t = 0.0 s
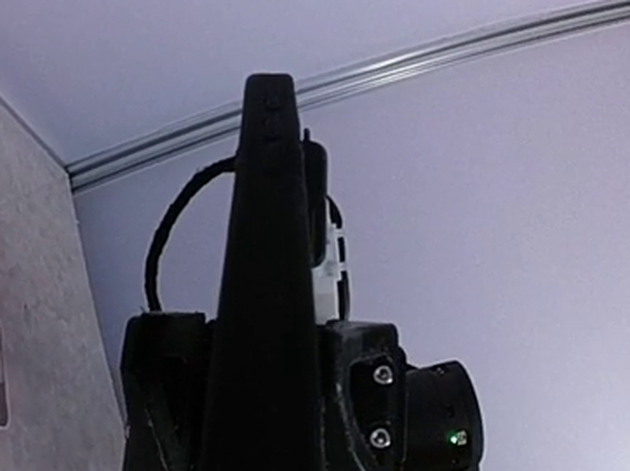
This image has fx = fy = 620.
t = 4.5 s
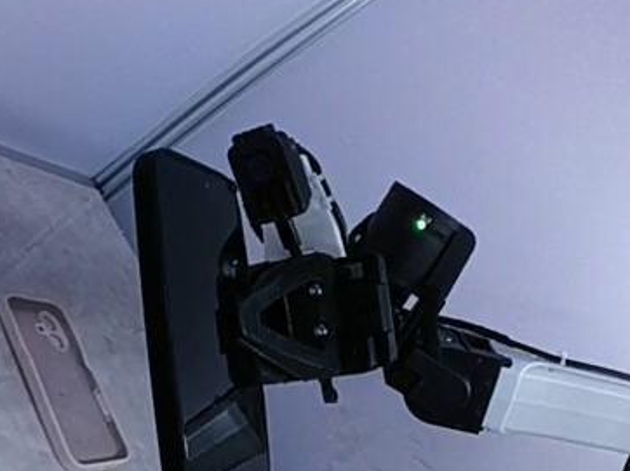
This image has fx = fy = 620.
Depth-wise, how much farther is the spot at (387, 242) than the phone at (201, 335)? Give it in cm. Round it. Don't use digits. sixteen centimetres
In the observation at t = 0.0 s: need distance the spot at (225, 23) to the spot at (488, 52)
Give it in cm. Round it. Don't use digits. forty centimetres
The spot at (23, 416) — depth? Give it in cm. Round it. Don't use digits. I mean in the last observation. thirty-eight centimetres
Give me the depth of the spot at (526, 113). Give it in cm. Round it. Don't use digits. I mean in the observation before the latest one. eighty-one centimetres
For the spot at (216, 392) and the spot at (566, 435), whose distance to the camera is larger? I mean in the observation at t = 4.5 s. the spot at (566, 435)
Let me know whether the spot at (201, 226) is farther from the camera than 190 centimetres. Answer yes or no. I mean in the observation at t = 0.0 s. no
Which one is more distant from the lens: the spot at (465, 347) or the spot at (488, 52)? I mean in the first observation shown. the spot at (488, 52)
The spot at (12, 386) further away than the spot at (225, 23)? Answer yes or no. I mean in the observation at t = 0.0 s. no
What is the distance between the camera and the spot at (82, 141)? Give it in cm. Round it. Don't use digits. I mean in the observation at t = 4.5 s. seventy-five centimetres
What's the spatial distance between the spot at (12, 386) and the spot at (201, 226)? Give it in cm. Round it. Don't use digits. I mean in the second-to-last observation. forty centimetres
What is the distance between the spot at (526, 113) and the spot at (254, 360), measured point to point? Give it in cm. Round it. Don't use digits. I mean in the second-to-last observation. eighty-two centimetres
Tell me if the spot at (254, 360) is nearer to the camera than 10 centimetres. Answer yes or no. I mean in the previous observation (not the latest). yes
